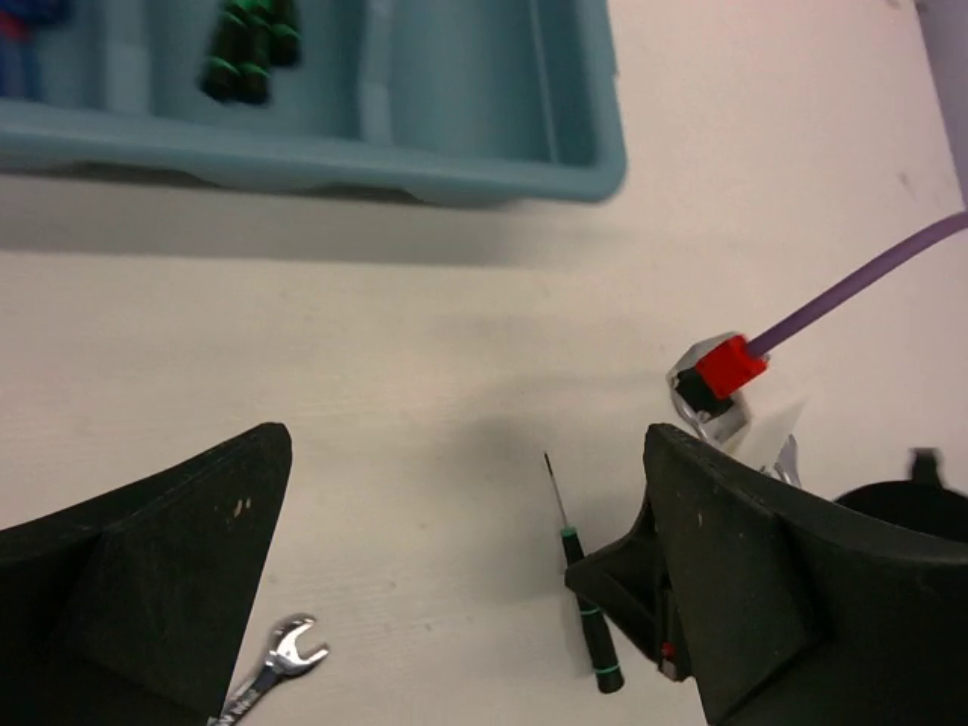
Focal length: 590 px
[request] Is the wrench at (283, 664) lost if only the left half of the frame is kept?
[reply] no
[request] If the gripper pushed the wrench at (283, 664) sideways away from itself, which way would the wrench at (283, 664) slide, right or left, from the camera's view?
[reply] left
